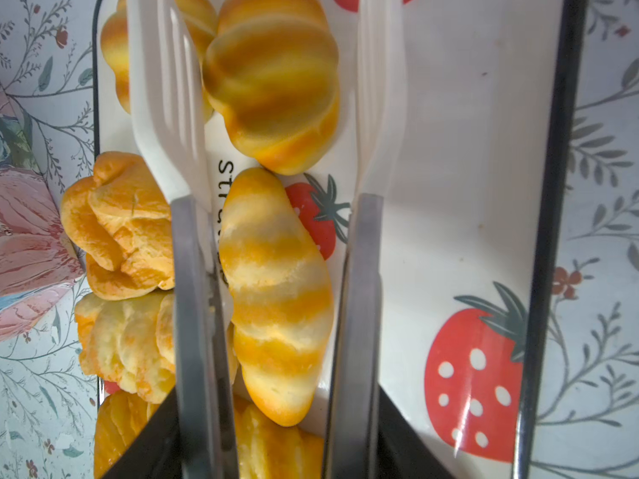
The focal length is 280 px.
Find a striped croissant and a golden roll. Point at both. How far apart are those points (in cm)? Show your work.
Striped croissant: at (274, 265), depth ≈ 13.8 cm
Golden roll: at (271, 57), depth ≈ 12.2 cm
Offset in the image plane ≈ 8.6 cm
Depth offset = 13.8 - 12.2 = 1.6 cm
Total distance = √(offset in the image plane² + depth offset²) = √(8.6² + 1.6²) = 8.7 cm
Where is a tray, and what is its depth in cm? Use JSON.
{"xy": [460, 264], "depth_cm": 13.8}
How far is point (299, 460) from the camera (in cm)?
14.5
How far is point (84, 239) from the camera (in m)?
0.166
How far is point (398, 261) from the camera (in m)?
0.148
